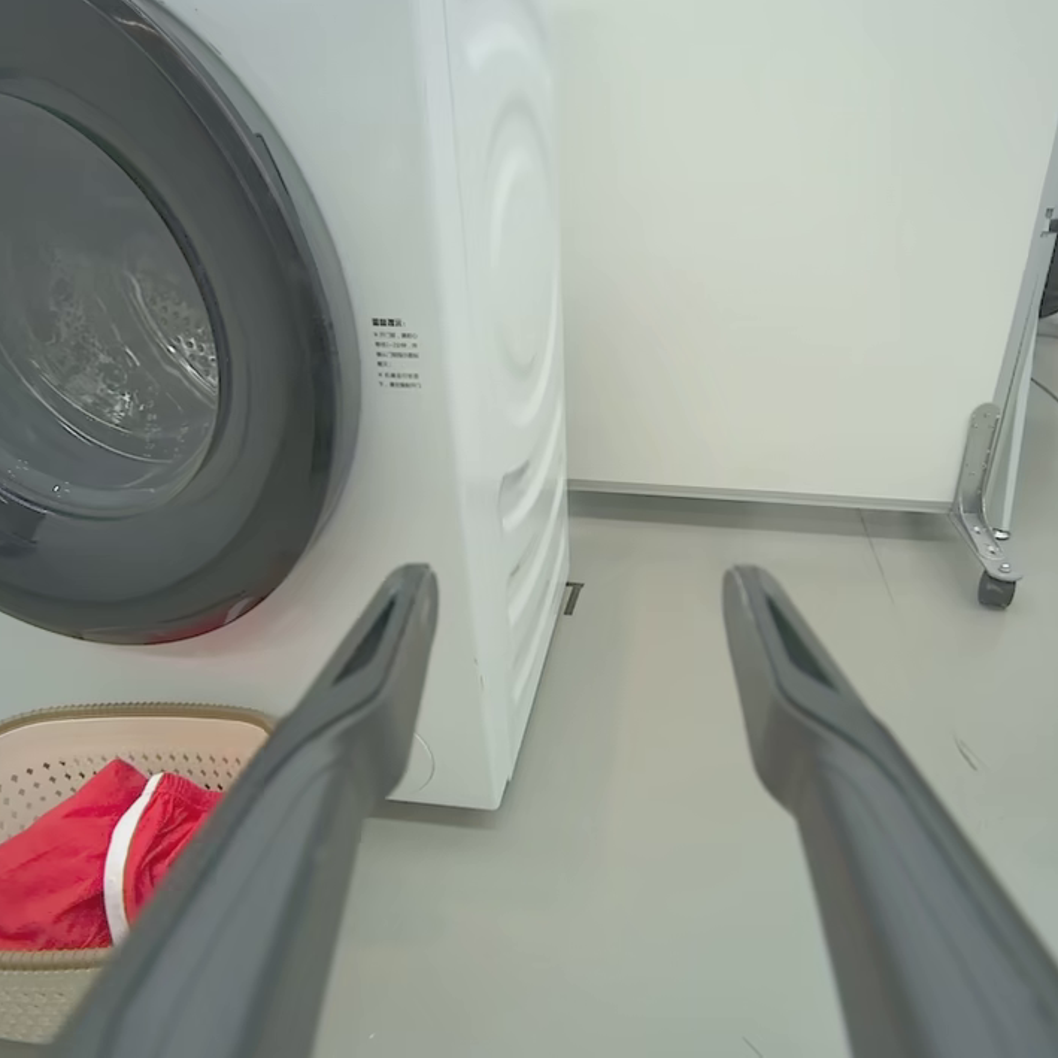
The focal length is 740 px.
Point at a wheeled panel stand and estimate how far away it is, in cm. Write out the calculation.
Position in the image: (985, 426)
Endpoints: (971, 417), (992, 607)
Apparent span = √((992 − 971)² + (607 − 417)²) = 191 px
True span ≈ 25.0 cm
Depth = focal length × true span ÷ apparent span = 740 × 25.0 ÷ 191 = 96.9 cm
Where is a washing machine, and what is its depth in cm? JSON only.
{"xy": [136, 224], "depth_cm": 43.9}
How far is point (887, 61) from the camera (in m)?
0.742
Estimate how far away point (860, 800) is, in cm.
7.2
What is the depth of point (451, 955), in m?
0.553
